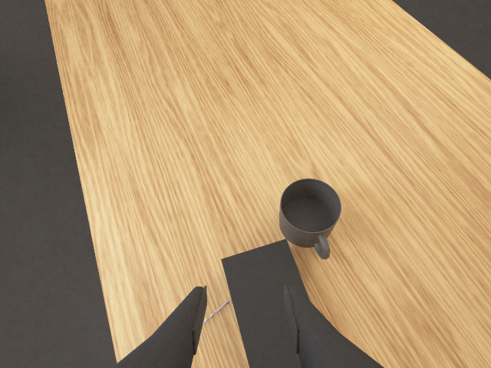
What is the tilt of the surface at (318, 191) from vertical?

0 deg

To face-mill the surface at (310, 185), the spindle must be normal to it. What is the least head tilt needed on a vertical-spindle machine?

90 deg

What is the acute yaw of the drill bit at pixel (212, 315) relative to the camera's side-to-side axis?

39 deg

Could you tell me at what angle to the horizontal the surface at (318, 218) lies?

0 deg

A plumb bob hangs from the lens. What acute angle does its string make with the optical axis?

29 deg

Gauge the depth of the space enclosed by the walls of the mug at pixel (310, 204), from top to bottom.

0.062 metres

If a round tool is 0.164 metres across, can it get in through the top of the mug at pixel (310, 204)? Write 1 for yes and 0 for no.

0

